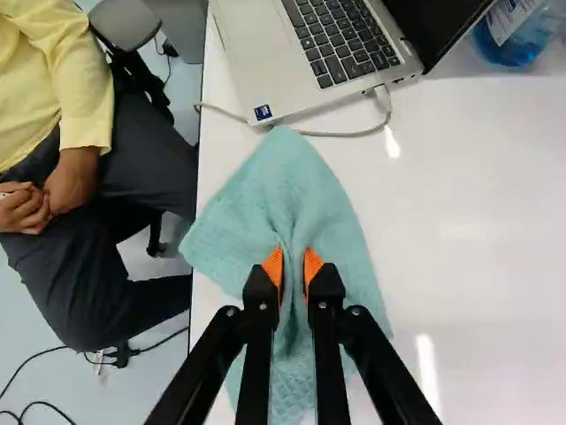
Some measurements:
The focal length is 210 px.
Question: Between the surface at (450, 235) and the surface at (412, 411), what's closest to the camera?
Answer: surface at (412, 411)

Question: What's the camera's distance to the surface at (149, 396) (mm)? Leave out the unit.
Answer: 893

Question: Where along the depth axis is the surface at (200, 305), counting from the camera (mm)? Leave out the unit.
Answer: 215

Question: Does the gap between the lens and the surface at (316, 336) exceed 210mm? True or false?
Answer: false

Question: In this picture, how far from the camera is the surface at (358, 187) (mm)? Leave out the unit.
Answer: 235

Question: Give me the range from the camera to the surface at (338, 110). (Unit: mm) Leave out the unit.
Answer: 257

